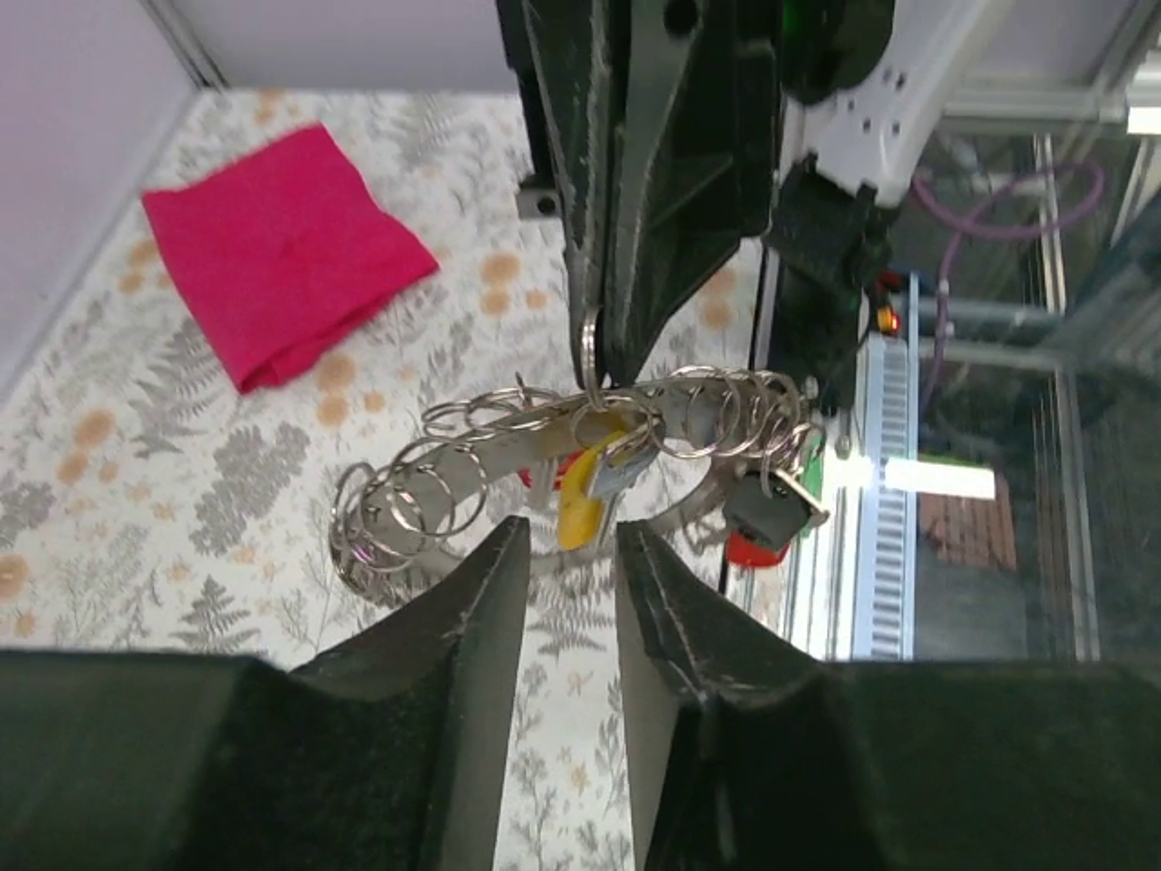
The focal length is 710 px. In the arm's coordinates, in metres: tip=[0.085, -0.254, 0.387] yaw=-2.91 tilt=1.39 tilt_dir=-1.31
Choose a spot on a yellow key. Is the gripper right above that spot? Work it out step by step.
Yellow key: pixel (577, 521)
Where the gripper would land: (639, 745)
Error right in the image: about -0.001 m
Error up in the image: about 0.013 m
Image right, in the arm's axes = (cos(yaw), sin(yaw)) = (cos(-2.91), sin(-2.91)) = (-0.973, -0.230)
Image up, in the arm's axes = (-sin(yaw), cos(yaw)) = (0.230, -0.973)
Move = error right * image right + error up * image up = -0.001 * (-0.973, -0.230) + 0.013 * (0.230, -0.973) = (0.004, -0.012) m
New position = tip + move = (0.085, -0.254) + (0.004, -0.012) = (0.089, -0.266) m
Distance to move = sqrt(0.004^2 + (-0.012)^2) = 0.013 m
Lined up (within 0.02 m)? 0.013 < 0.02, so yes
